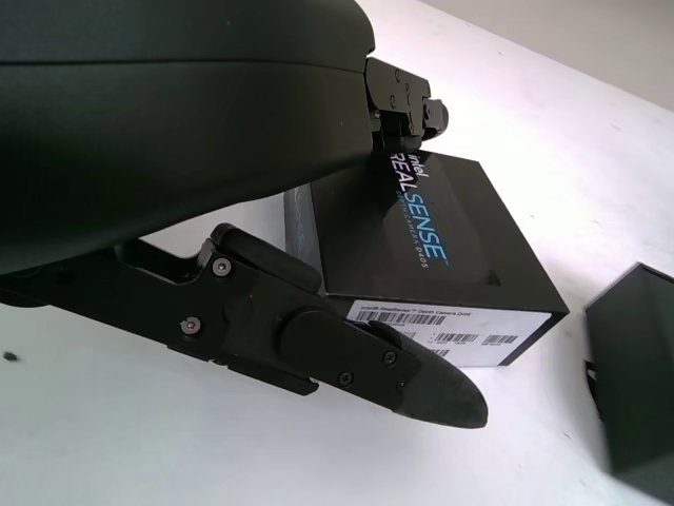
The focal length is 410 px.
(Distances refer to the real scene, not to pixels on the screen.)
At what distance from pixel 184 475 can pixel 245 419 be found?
0.071 ft

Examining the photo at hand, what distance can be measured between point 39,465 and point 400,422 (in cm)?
10.2

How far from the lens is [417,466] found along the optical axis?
0.13 m

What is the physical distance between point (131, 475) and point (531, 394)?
0.14 m

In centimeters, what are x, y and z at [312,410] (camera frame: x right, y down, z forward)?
(-0.8, 5.1, 13.0)

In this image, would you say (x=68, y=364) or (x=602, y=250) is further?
(x=602, y=250)

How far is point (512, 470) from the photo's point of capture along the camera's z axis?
135 millimetres

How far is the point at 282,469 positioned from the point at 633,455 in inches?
4.58

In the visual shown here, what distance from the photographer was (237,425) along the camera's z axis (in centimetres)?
12.2

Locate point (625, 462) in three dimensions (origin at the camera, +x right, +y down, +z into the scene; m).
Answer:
(0.098, 0.072, 0.139)

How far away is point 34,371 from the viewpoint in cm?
11.7

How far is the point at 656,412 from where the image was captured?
13.6cm

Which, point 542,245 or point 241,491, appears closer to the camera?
point 241,491

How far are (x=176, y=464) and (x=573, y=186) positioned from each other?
271mm

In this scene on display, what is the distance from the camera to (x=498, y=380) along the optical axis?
15.9cm

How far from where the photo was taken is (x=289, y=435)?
0.12 m

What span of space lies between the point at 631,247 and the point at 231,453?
244 millimetres

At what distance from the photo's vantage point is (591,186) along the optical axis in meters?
0.27

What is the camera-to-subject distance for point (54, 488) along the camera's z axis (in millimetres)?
102

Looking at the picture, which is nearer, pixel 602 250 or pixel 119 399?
pixel 119 399

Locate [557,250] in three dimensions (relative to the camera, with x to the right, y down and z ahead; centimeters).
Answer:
(11.9, 0.1, 22.1)
